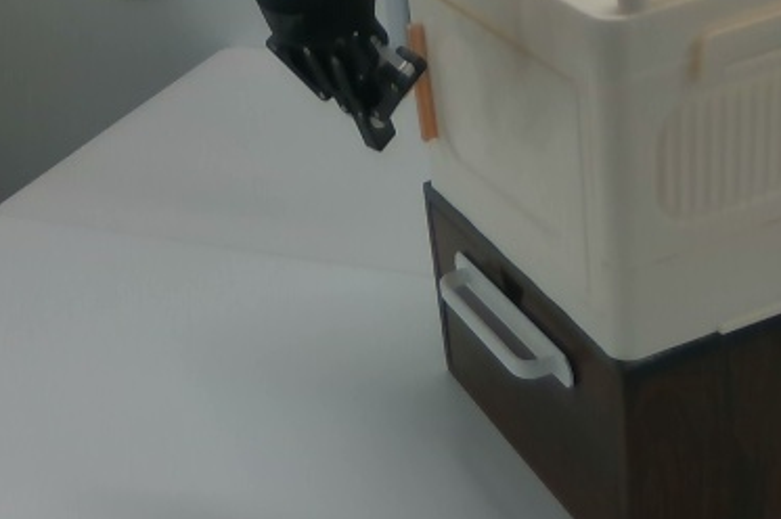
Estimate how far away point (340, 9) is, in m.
0.78
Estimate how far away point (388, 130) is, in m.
0.90
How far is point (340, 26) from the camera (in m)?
0.79
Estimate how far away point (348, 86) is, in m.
0.85
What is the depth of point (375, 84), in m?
0.88
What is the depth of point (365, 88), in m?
0.86
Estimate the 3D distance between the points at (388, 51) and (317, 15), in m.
0.06
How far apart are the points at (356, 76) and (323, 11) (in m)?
0.07
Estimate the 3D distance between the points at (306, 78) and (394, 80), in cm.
9.3
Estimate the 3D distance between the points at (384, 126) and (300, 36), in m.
0.12
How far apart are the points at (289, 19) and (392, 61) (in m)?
0.07
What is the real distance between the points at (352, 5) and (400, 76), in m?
0.06
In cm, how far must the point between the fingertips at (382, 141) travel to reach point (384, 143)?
1.6
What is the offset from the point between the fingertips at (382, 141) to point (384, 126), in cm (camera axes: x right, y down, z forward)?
0.1, -0.6, -2.6
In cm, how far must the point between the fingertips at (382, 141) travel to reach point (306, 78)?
7.4
